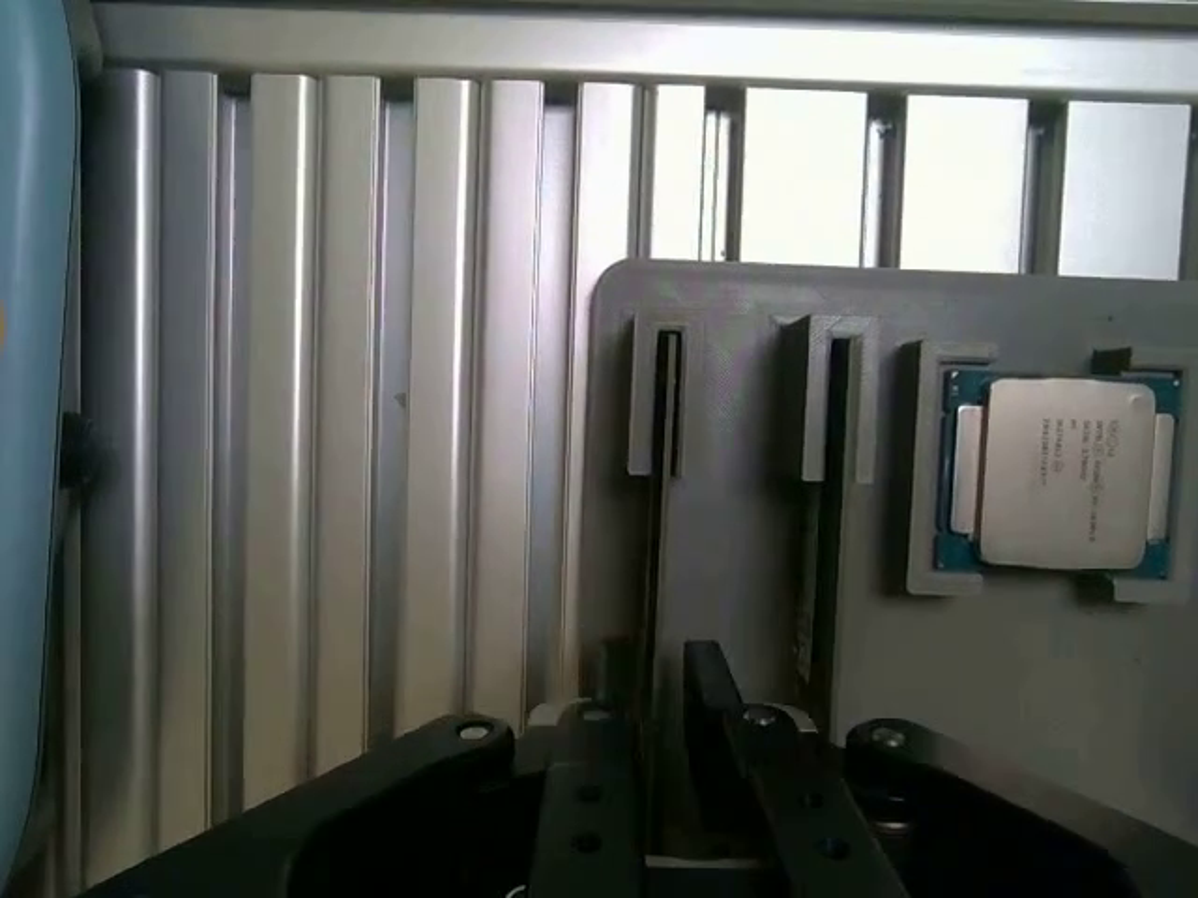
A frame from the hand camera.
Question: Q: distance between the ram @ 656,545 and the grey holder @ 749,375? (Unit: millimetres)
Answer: 47 mm

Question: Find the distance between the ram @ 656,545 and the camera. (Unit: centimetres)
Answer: Its depth is about 17.2 cm.

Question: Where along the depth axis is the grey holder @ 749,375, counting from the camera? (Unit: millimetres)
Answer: 179 mm, roughly.

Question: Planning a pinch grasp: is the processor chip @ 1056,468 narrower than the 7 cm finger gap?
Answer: yes

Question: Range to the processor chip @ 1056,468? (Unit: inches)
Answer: Looks like 6.4 in.

